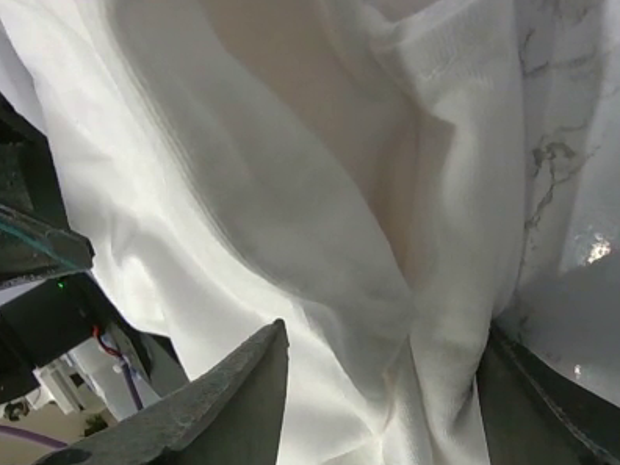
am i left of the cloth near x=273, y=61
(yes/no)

No.

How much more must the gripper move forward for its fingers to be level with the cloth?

2.3 cm.

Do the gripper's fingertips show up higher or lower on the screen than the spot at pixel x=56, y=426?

Higher.

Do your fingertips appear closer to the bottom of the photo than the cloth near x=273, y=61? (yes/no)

Yes.

